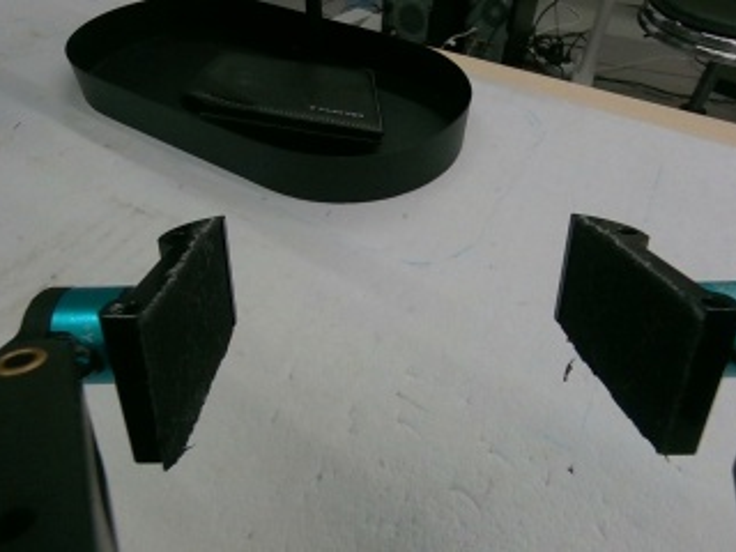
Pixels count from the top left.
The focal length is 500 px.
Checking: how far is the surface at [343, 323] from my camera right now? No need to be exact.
21cm
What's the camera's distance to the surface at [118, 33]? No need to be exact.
38cm
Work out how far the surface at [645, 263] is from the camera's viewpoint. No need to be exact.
9cm
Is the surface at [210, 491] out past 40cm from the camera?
no
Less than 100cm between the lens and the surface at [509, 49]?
no
